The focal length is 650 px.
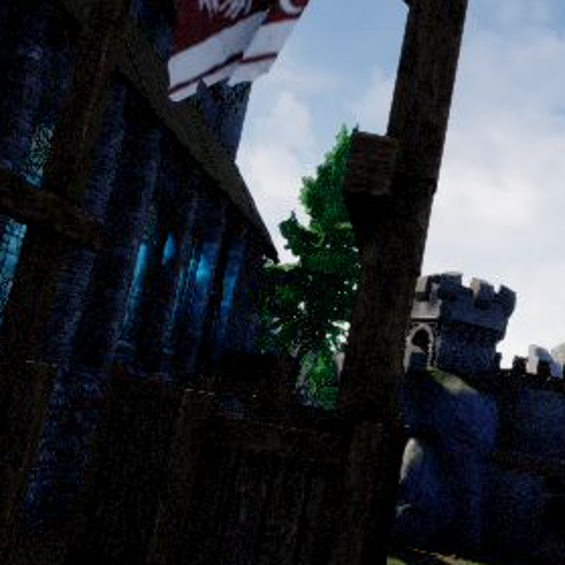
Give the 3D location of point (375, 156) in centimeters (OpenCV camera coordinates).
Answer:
(52, -67, 346)

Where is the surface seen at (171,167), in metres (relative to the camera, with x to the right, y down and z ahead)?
(-2.86, -3.11, 18.27)

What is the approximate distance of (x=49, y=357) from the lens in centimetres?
1352

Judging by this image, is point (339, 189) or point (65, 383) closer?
point (65, 383)

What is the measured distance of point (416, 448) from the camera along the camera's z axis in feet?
129

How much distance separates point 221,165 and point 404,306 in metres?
20.7

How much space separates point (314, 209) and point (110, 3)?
812 inches

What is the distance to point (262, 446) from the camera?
11.8 feet

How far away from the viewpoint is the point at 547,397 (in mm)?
46549

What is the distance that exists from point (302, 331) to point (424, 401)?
1914 cm

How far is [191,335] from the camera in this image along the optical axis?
21411 millimetres

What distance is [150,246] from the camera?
18.1 meters

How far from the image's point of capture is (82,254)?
13762mm

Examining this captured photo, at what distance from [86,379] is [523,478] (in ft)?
110

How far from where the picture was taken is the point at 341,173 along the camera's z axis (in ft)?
90.2

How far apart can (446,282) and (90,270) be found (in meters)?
34.6

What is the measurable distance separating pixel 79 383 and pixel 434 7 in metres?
12.2

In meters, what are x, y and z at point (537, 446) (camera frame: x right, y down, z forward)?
(19.27, 12.37, 46.13)

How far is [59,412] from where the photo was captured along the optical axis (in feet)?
44.7
